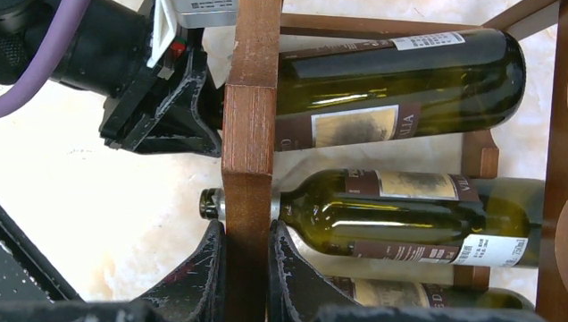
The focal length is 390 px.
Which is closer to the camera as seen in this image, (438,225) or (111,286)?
(438,225)

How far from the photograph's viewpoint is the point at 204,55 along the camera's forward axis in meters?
0.22

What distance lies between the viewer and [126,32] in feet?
0.72

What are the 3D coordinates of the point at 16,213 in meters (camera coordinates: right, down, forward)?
(-0.261, 0.051, 0.358)

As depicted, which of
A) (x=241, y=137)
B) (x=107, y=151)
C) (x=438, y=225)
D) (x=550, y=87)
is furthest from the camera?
(x=550, y=87)

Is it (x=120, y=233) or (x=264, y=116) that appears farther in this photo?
(x=120, y=233)

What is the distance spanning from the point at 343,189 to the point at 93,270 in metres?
0.25

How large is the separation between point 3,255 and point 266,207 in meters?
0.36

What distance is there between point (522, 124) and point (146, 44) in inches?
14.23

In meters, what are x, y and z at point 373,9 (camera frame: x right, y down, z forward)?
(0.086, -0.146, 0.382)

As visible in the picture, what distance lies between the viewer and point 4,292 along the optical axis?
0.35 meters

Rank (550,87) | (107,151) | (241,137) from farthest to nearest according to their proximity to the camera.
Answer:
(550,87)
(107,151)
(241,137)

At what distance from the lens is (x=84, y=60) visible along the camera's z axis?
211mm

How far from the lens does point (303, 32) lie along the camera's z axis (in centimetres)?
35.9

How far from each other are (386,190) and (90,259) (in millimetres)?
284

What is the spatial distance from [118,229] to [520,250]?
34.1cm

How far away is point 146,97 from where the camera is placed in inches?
9.18

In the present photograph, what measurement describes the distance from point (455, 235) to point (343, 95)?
0.436 feet

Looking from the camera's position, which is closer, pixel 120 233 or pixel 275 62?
pixel 275 62

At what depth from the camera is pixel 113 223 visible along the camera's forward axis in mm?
364

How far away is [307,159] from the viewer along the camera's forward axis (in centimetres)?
37.8

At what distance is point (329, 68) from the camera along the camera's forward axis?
0.845 feet

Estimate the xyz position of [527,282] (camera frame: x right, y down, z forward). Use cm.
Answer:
(23.7, 11.8, 38.4)
